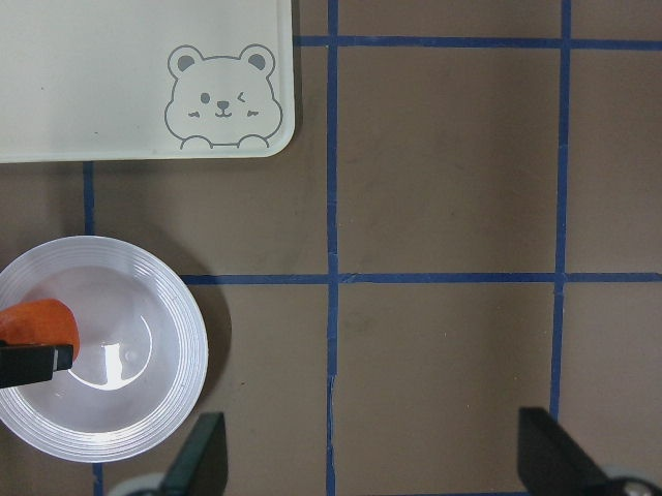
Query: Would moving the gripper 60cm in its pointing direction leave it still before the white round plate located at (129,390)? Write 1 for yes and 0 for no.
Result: 0
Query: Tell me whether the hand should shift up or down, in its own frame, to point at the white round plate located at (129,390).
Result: down
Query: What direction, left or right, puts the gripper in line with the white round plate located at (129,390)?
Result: left
